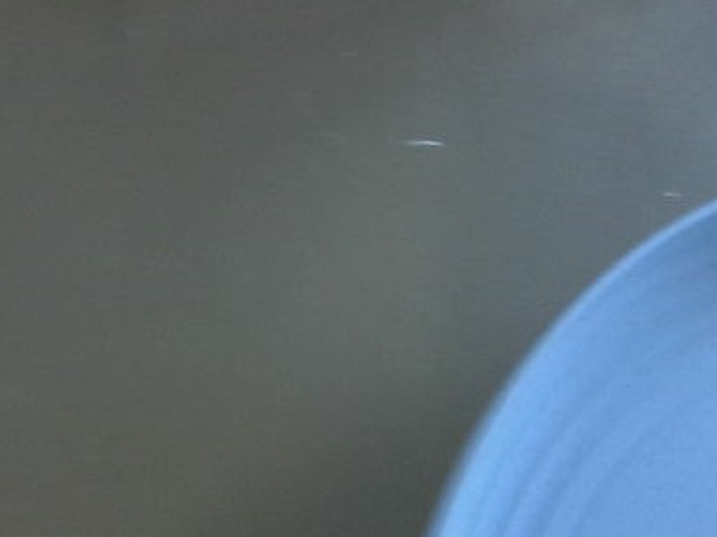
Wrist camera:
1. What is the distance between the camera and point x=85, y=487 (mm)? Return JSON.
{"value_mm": 222}
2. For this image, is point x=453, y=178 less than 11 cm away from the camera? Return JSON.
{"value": false}
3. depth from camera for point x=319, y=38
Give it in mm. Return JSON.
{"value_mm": 249}
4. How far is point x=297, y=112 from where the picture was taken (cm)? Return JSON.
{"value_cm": 24.5}
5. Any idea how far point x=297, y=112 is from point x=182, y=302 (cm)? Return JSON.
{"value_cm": 6.2}
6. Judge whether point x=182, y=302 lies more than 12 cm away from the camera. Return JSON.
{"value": true}
